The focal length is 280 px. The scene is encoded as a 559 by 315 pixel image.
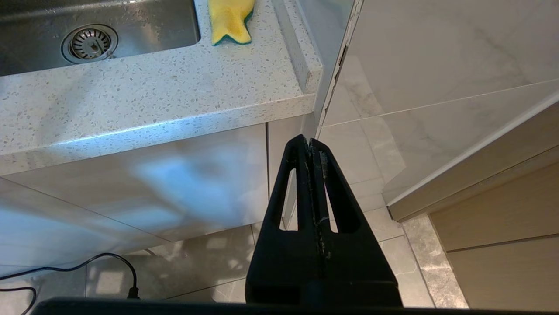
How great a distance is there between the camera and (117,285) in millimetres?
919

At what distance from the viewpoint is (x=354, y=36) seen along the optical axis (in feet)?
0.683

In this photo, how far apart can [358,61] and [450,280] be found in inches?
39.71

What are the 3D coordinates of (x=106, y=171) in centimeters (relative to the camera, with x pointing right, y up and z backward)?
(-23.7, -1.8, -38.2)

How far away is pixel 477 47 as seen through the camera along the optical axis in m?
0.256

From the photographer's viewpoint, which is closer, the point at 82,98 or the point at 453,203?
the point at 82,98

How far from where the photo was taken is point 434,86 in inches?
12.03

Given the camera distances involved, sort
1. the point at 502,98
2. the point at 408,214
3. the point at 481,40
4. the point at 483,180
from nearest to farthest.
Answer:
the point at 481,40 → the point at 502,98 → the point at 483,180 → the point at 408,214

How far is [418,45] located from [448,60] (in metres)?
0.053

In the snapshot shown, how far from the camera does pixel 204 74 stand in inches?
12.07

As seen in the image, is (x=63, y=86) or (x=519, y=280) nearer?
(x=63, y=86)

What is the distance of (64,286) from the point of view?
90.8cm

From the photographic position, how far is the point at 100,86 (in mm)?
298

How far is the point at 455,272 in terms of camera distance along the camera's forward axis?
962 millimetres

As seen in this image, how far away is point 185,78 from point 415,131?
32.5 cm

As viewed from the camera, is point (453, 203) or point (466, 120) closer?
point (466, 120)

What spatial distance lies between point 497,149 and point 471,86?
29.0cm

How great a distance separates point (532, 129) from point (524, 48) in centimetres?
26.1

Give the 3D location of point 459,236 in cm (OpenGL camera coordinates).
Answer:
(56.2, -24.6, -88.7)

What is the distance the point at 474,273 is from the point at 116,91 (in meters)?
1.077

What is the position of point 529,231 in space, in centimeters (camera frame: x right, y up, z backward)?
(60.2, -17.7, -68.0)

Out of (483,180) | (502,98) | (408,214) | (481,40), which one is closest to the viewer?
(481,40)

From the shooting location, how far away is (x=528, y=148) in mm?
494
